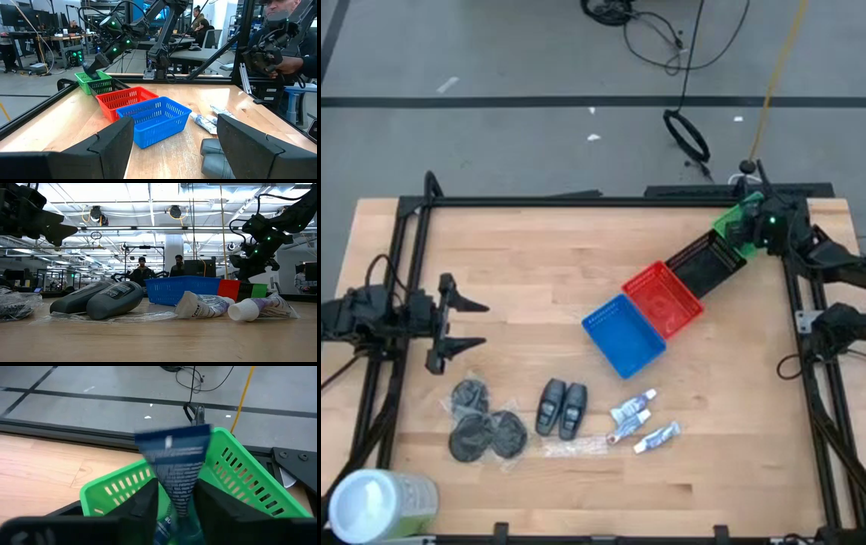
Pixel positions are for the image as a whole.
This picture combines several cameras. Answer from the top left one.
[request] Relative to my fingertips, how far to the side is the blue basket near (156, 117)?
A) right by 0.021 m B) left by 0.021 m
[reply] B
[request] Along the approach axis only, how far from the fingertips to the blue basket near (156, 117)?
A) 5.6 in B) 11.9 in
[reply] B
